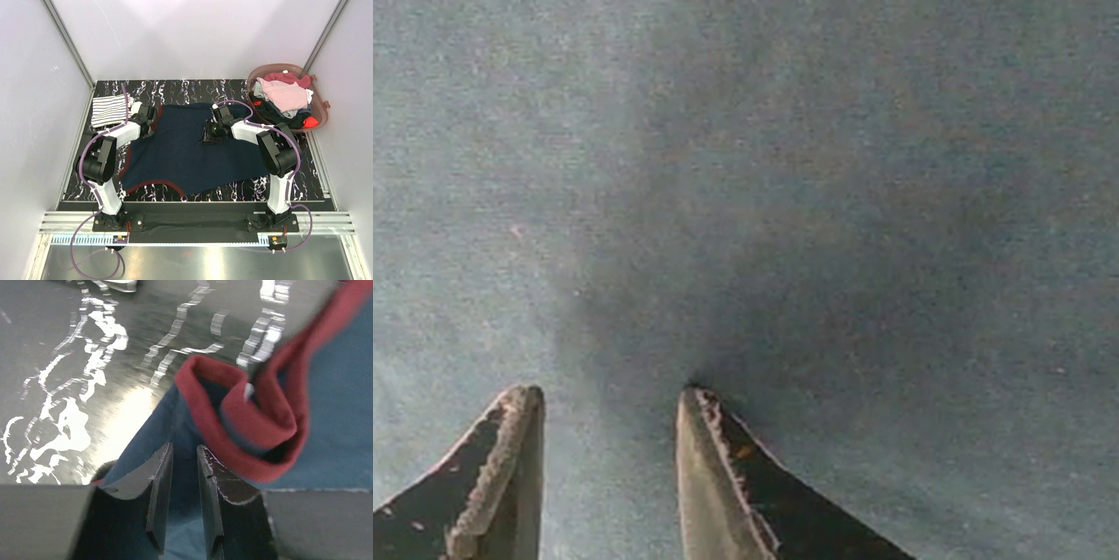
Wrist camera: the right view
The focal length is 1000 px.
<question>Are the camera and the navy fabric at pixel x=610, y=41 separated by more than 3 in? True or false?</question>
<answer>true</answer>
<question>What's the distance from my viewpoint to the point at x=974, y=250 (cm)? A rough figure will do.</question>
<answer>12 cm</answer>
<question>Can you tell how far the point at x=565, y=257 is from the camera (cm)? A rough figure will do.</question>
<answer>15 cm</answer>
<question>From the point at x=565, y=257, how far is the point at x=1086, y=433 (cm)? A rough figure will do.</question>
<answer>8 cm</answer>
